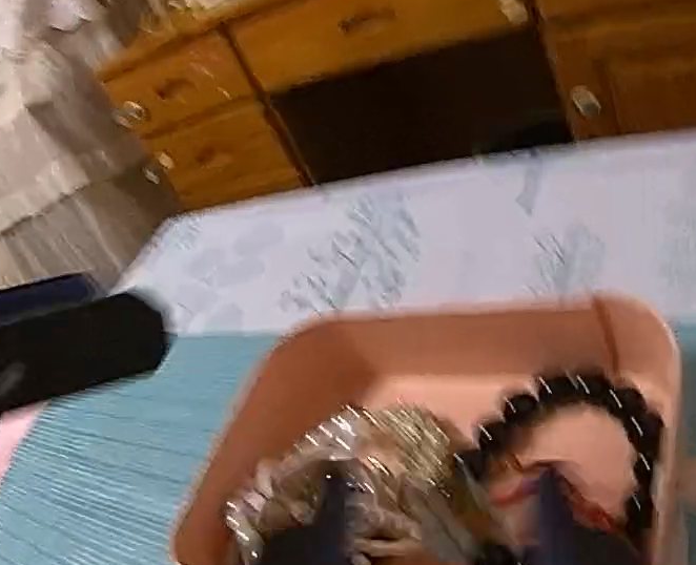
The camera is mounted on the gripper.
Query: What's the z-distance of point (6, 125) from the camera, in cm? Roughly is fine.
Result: Approximately 123 cm.
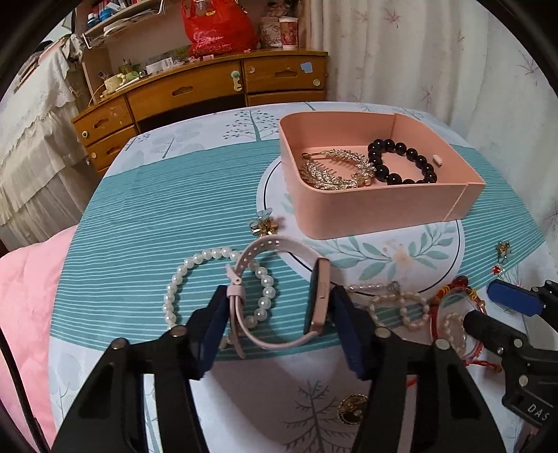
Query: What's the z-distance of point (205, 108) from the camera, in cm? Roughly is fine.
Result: Approximately 73 cm.
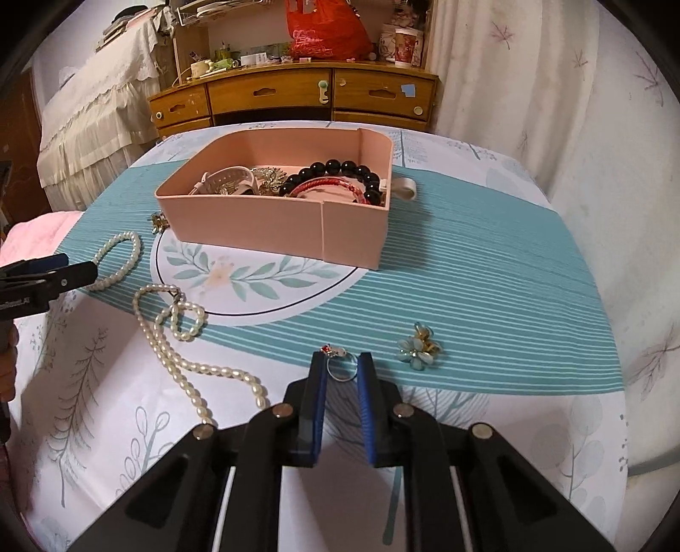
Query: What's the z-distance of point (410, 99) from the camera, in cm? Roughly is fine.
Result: Approximately 66 cm.
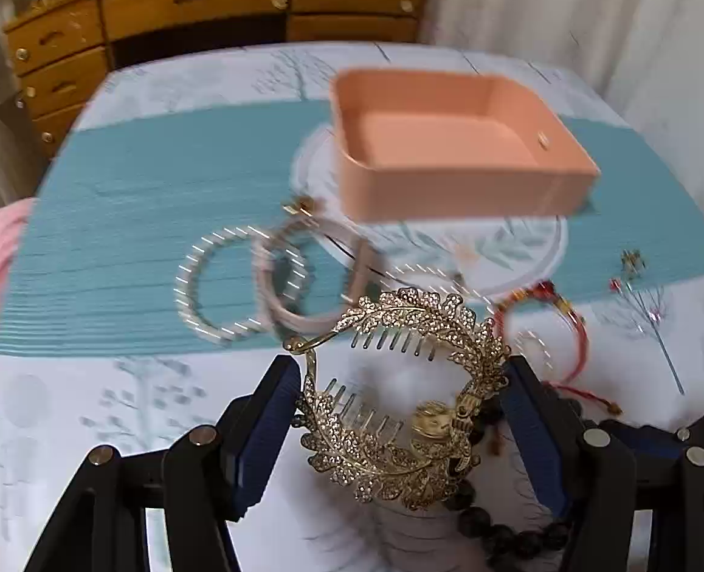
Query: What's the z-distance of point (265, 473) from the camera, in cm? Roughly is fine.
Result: Approximately 8 cm.
